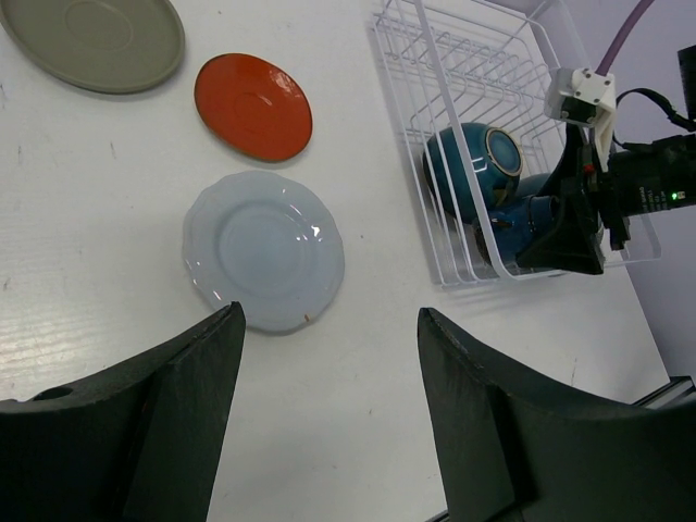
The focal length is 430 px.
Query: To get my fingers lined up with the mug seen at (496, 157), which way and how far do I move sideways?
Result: Around 16.5 cm to the right.
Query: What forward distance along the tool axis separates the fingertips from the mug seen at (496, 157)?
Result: 30.4 cm.
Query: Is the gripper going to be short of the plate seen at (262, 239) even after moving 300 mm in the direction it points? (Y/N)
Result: N.
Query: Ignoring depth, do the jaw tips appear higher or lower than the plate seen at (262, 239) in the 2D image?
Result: In the 2D image, the jaw tips appear lower than the plate seen at (262, 239).
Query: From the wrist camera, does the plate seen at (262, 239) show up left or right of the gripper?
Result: I'm going with left.
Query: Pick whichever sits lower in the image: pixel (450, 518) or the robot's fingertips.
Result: Pixel (450, 518) is lower in the image.
